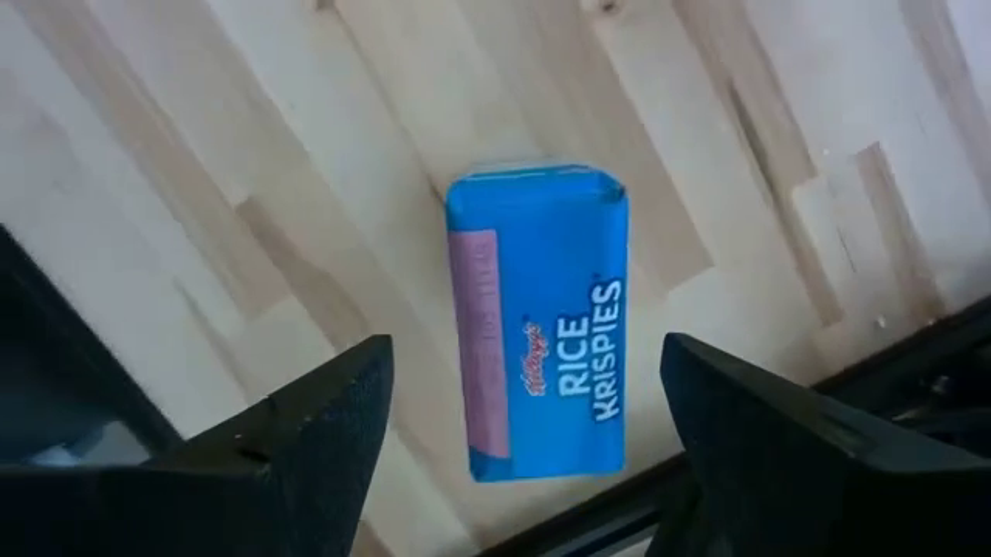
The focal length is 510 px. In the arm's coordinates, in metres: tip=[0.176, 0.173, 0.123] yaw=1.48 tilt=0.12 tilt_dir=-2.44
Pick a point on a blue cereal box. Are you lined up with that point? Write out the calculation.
Blue cereal box: pixel (538, 317)
Going straight down, the gripper lands at: (540, 354)
Offset right in the image ≈ -0.001 m
Offset up in the image ≈ 0.009 m
Image right, in the arm's axes = (cos(yaw), sin(yaw)) = (cos(1.48), sin(1.48)) = (0.091, 0.996)
Image up, in the arm's axes = (-sin(yaw), cos(yaw)) = (-0.996, 0.091)
Move = offset right · image right + offset up · image up = -0.001 · (0.091, 0.996) + 0.009 · (-0.996, 0.091) = (-0.009, 0.000) m
Goal = tip + move = (0.176, 0.173) + (-0.009, 0.000) = (0.167, 0.173) m
Distance to move = √((-0.009)² + 0.000²) = 0.009 m
Lined up (within 0.02 m)? 0.009 < 0.02, so yes
